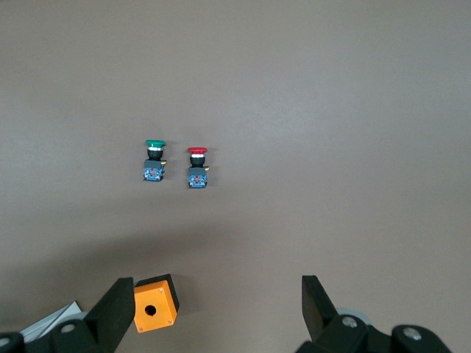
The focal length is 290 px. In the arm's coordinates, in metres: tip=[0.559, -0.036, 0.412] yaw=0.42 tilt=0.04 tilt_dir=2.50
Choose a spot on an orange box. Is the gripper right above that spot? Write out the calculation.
Orange box: at (156, 299)
Spot straight below the gripper: (234, 191)
Offset right in the picture ≈ -0.149 m
Offset up in the picture ≈ -0.199 m
Picture right, in the arm's axes = (cos(yaw), sin(yaw)) = (cos(0.42), sin(0.42)) = (0.913, 0.408)
Picture up, in the arm's axes = (-sin(yaw), cos(yaw)) = (-0.408, 0.913)
Move = offset right × picture right + offset up × picture up = -0.149 × (0.913, 0.408) + (-0.199) × (-0.408, 0.913) = (-0.055, -0.242) m
Target = tip + move = (0.559, -0.036) + (-0.055, -0.242) = (0.504, -0.278) m
Length of the move = √((-0.055)² + (-0.242)²) = 0.248 m
Lined up (within 0.02 m)? 0.248 ≥ 0.02, so no
